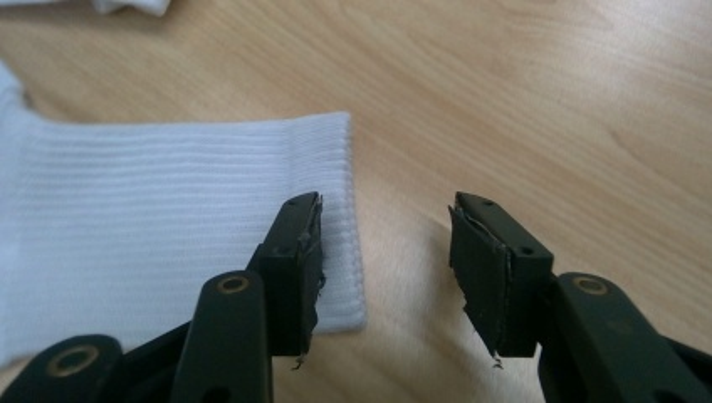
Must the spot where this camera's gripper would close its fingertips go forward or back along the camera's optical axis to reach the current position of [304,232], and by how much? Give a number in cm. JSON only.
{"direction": "back", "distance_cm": 3.5}

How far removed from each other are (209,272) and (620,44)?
17.7cm

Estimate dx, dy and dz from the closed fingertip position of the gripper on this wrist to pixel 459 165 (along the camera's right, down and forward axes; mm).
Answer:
(27, -19, 14)

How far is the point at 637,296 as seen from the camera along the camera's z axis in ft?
0.357

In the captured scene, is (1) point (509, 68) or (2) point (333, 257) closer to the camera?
(2) point (333, 257)

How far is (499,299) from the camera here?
0.072m

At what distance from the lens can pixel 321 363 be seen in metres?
0.103

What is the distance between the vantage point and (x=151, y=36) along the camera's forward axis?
0.150m

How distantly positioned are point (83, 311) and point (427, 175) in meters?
0.116

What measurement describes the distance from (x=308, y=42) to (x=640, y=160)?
0.427 feet

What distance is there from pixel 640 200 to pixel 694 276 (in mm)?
26

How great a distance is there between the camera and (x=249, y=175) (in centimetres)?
12.6

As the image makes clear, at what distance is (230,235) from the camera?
0.386 feet

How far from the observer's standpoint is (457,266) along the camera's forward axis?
0.108m

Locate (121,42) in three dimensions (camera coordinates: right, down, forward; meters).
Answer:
(-0.096, -0.065, 0.149)

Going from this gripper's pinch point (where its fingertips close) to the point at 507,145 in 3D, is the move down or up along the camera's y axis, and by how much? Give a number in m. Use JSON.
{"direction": "up", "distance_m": 0.026}

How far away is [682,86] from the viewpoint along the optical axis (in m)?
0.137

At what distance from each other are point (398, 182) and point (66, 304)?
0.362ft

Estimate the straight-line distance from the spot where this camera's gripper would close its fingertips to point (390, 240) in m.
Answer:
0.008

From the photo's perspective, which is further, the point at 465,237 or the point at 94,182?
the point at 94,182

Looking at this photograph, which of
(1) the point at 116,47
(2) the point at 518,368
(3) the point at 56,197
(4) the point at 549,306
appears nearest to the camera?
(4) the point at 549,306

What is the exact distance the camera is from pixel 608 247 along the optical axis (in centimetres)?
11.5

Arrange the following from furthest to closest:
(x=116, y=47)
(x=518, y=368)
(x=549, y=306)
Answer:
1. (x=116, y=47)
2. (x=518, y=368)
3. (x=549, y=306)

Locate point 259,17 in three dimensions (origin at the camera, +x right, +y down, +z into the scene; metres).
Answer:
(-0.040, -0.077, 0.153)

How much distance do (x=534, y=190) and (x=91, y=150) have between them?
0.156 metres

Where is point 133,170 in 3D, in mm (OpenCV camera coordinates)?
(-78, -11, 127)

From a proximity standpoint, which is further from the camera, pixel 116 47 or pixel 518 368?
pixel 116 47
